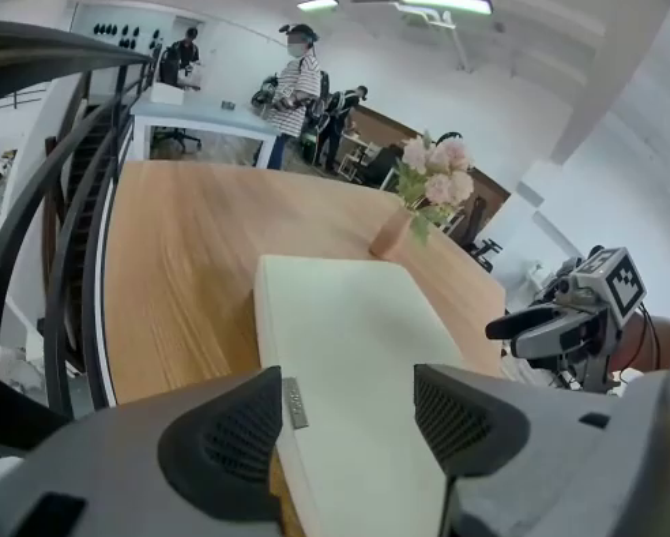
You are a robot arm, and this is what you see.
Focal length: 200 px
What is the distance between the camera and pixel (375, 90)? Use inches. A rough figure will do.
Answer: The depth is 129 in.
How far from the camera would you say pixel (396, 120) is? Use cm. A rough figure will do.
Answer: The camera is 321 cm from pixel (396, 120).
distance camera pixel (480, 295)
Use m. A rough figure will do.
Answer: It's about 0.61 m away.
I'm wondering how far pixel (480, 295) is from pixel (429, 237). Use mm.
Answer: 309 mm or so.
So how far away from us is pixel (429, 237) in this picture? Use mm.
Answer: The camera is 797 mm from pixel (429, 237).
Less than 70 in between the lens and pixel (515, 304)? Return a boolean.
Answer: false
